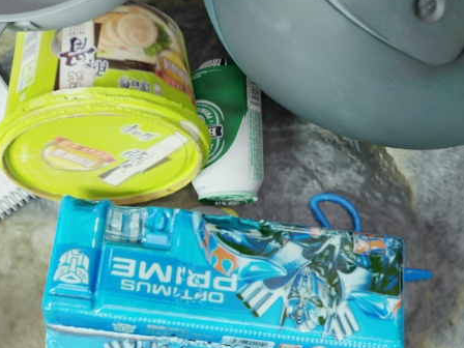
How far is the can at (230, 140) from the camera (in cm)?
69.3
